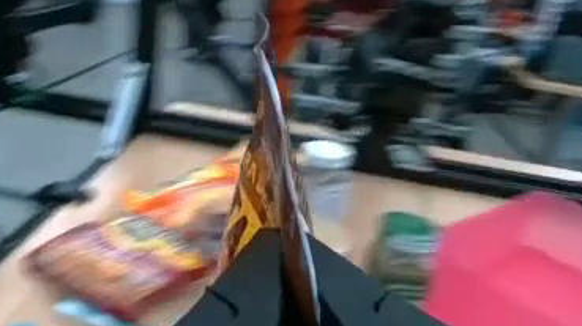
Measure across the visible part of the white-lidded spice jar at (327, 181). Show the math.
Actual size ≈ 8.4 cm
Edge pixels: (327, 140), (327, 219)
Apparent size = 219 - 140 = 79 px
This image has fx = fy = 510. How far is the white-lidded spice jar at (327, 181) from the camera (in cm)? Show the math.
Depth = focal length × actual size / apparent size = 510 × 8.4 / 79 = 54.2 cm
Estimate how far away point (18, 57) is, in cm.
82.6
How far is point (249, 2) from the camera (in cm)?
269.6
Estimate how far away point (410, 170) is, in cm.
74.8
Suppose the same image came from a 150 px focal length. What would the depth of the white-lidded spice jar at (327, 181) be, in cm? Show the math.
Depth = focal length × actual size / apparent size = 150 × 8.4 / 79 = 15.9 cm
